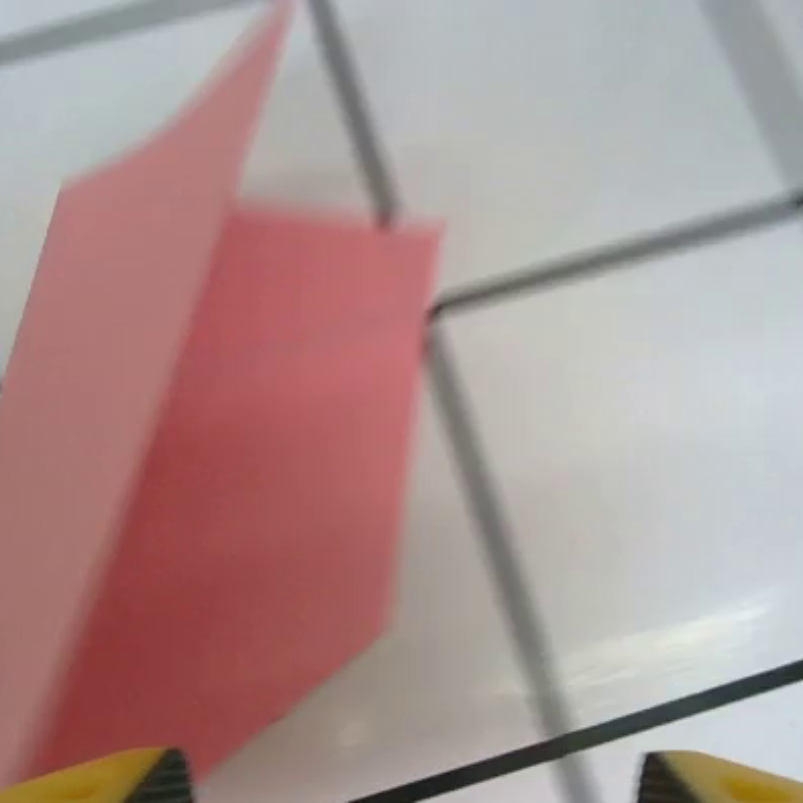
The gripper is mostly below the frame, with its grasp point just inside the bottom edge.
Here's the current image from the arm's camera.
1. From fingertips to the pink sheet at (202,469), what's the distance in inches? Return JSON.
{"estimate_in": 4.1}
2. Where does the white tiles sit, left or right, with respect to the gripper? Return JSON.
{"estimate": "right"}
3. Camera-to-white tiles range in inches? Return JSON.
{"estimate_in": 6.9}
